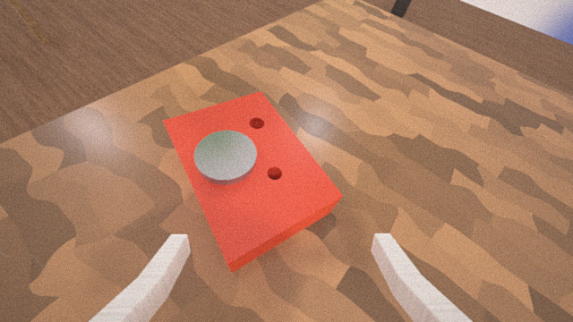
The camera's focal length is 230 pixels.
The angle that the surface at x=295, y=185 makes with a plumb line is 90 degrees.
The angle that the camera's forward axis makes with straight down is 34 degrees.
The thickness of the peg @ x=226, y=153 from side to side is 4.7 centimeters.
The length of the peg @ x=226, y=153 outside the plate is 0.8 centimeters.
